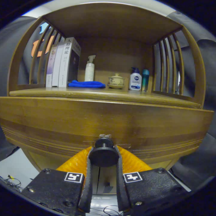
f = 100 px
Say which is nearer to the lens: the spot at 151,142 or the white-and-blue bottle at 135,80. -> Going with the spot at 151,142.
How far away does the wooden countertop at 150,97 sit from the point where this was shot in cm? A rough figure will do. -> Depth: 15 centimetres.
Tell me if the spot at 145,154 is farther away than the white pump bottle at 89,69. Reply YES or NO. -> NO
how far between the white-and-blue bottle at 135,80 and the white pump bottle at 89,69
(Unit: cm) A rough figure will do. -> Looks like 26 centimetres.
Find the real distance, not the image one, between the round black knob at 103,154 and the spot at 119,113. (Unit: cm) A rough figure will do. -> Looks like 7 centimetres.
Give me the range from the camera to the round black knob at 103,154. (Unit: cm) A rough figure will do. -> The camera is 10 centimetres from the round black knob at 103,154.
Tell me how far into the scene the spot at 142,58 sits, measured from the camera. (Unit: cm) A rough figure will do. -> It's roughly 56 centimetres from the lens.
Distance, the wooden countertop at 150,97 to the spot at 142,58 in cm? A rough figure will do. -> My estimate is 58 centimetres.
